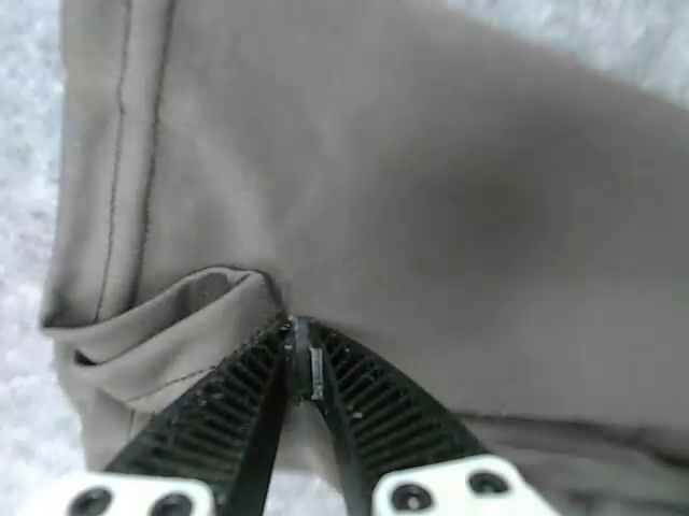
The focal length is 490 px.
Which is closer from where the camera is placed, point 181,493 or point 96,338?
point 181,493

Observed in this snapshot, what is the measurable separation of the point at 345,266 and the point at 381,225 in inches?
0.52

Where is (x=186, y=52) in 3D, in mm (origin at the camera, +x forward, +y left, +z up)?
(91, 27, 38)

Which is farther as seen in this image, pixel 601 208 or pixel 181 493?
pixel 601 208

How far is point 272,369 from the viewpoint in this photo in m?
0.106

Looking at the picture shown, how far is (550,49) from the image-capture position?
0.090 metres

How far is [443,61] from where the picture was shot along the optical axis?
0.090 meters

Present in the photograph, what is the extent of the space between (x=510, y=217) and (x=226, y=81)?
0.212 ft

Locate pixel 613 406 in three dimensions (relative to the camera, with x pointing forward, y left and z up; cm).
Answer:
(12.8, -7.3, -4.0)

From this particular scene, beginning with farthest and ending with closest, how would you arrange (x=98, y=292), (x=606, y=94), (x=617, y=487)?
(x=617, y=487) > (x=98, y=292) > (x=606, y=94)

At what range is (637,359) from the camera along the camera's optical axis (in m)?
0.121

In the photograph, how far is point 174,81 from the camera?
9.4 cm

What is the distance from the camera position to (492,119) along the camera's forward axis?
3.72 inches

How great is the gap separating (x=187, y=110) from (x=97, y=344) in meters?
0.062

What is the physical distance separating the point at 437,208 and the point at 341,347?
0.038 metres

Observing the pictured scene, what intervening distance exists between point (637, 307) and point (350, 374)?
0.229ft

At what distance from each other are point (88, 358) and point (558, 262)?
0.116m

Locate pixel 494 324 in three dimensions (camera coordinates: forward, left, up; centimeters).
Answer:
(11.9, -3.9, -1.7)

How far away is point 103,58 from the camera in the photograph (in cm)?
9.1

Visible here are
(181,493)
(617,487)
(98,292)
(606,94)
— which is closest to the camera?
(181,493)

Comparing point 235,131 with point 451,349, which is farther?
point 451,349

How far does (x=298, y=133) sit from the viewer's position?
9.9cm

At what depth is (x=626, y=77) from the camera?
9.3 cm
